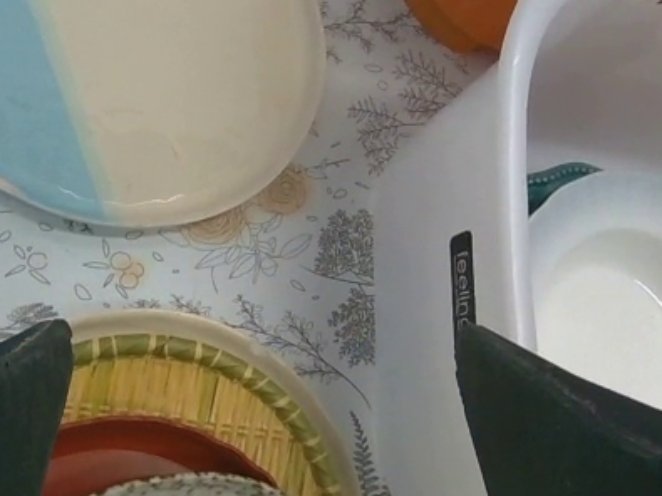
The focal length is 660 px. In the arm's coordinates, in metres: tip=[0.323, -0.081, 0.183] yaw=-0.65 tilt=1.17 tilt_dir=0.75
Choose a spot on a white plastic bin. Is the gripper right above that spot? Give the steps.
White plastic bin: at (659, 54)
Spot straight below the gripper: (144, 382)
Error right in the image ~ 0.216 m
Error up in the image ~ 0.152 m
Image right, in the arm's axes = (cos(yaw), sin(yaw)) = (cos(-0.65), sin(-0.65)) = (0.796, -0.605)
Image up, in the arm's axes = (-sin(yaw), cos(yaw)) = (0.605, 0.796)
Move = error right * image right + error up * image up = 0.216 * (0.796, -0.605) + 0.152 * (0.605, 0.796) = (0.264, -0.010) m
Goal = tip + move = (0.323, -0.081) + (0.264, -0.010) = (0.587, -0.091) m
Distance to move = sqrt(0.264**2 + (-0.010)**2) = 0.264 m
Lined up (within 0.02 m)? 0.264 >= 0.02, so no
